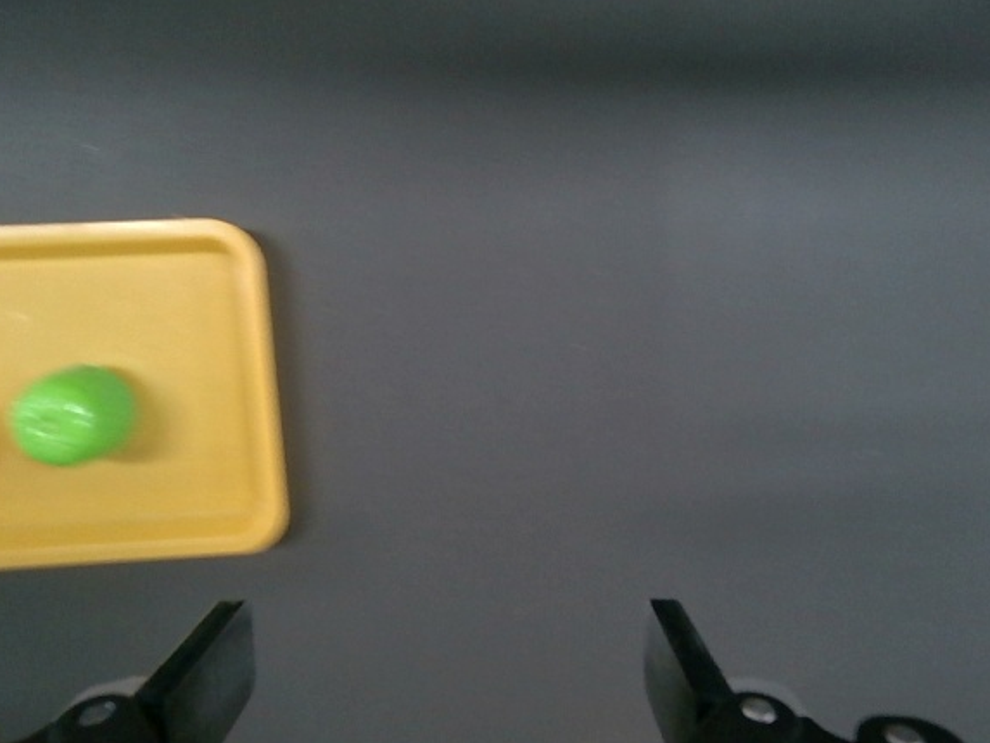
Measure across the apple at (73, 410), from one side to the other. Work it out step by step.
Physical size ≈ 7.1 cm
Opposite edges: (62, 371), (88, 462)
Apparent size = √((88 − 62)² + (462 − 371)²) = 95 px
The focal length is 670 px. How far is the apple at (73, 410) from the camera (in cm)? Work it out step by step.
Distance = focal length × physical size / apparent size = 670 × 7.1 / 95 = 50.1 cm
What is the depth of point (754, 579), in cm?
61.5
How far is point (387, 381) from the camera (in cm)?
55.5
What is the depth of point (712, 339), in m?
0.573
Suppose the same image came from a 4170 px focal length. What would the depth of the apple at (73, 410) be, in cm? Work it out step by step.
Distance = focal length × physical size / apparent size = 4170 × 7.1 / 95 = 311.7 cm
